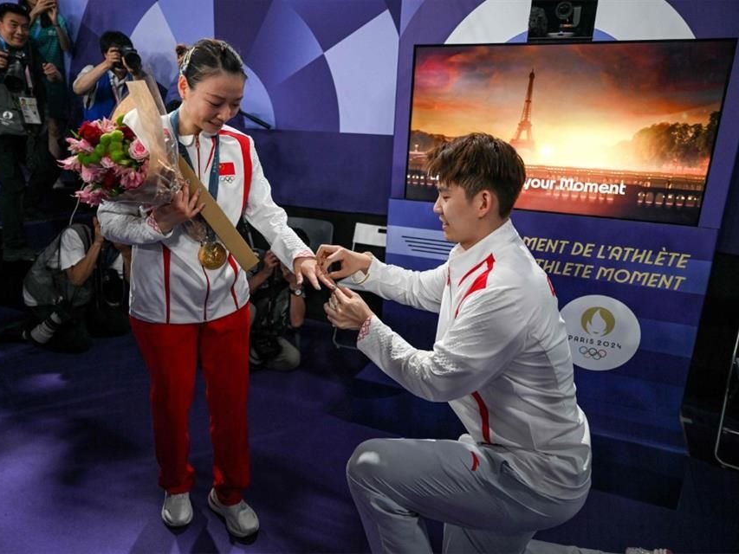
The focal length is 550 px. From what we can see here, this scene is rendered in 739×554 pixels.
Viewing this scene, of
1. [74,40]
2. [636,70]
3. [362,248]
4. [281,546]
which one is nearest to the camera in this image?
[281,546]

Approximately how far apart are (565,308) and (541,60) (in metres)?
1.43

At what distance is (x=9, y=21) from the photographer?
14.0 ft

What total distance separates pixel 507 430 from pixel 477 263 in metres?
0.52

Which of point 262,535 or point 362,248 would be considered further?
point 362,248

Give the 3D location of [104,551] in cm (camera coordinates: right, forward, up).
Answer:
(-107, 216, -111)

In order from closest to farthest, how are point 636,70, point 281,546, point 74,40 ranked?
point 281,546
point 636,70
point 74,40

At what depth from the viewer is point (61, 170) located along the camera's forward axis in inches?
207

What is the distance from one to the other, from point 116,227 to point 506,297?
1315 millimetres

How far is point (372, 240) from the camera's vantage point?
14.1ft

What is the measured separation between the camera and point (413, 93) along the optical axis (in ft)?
11.2

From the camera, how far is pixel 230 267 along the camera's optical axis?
2.05 metres

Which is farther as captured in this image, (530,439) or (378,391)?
(378,391)

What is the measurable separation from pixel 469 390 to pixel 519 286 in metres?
0.34

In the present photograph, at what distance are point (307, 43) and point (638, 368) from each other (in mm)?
3367

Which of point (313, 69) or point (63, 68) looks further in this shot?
point (63, 68)

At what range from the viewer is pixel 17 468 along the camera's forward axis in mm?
2641

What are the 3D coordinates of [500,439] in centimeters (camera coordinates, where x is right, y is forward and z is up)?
(40, 169, -50)

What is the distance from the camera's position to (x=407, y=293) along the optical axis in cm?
218

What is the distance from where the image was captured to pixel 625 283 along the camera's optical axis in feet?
10.1

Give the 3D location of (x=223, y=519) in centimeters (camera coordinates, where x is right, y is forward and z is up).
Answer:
(-64, 238, -107)

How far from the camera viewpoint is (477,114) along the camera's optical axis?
3365 mm

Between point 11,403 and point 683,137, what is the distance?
4.10 m
